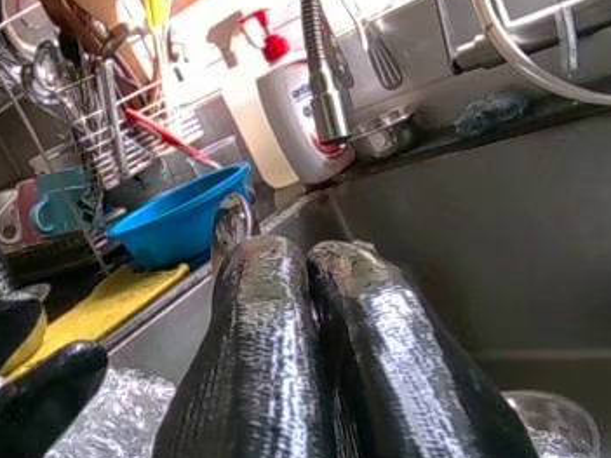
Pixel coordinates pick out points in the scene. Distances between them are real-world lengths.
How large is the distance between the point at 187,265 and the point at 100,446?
1.218 feet

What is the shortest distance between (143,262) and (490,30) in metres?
0.390

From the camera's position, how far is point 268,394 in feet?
0.201

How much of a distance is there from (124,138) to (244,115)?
0.477ft

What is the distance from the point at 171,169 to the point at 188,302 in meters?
0.306

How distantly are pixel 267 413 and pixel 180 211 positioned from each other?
0.600 metres

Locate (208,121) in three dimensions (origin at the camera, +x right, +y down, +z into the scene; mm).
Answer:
(-127, -140, 873)

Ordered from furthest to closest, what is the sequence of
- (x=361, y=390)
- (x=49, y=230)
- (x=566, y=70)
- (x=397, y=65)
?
1. (x=49, y=230)
2. (x=397, y=65)
3. (x=566, y=70)
4. (x=361, y=390)

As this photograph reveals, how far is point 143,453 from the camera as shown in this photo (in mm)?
262

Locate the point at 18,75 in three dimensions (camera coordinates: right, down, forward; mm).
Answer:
(-332, -177, 759)

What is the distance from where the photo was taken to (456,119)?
67.4 cm

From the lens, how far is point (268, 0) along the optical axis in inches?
28.97

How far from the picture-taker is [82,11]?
2.374 ft

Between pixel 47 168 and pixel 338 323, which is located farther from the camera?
pixel 47 168

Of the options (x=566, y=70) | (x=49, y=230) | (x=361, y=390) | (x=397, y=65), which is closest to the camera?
(x=361, y=390)

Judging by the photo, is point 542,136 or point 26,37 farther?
point 26,37

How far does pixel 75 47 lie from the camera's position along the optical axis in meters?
0.746

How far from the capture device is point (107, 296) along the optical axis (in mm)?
680

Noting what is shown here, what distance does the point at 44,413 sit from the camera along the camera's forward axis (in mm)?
206

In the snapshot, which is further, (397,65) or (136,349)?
(397,65)

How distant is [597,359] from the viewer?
63.2cm

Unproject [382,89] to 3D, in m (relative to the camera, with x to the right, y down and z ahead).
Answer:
(0.078, -0.145, 0.714)

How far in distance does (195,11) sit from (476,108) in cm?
40.9
